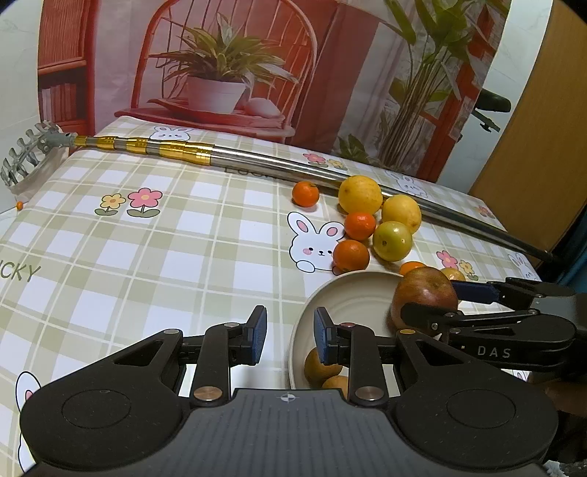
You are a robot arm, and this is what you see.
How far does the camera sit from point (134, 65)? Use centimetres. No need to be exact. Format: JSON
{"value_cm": 44}
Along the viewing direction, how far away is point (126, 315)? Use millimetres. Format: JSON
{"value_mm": 178}
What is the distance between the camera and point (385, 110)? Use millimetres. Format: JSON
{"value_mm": 607}
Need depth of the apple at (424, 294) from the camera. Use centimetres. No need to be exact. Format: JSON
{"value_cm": 20}
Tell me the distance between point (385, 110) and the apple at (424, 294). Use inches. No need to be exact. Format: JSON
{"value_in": 23}
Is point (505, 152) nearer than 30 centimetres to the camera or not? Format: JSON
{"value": false}
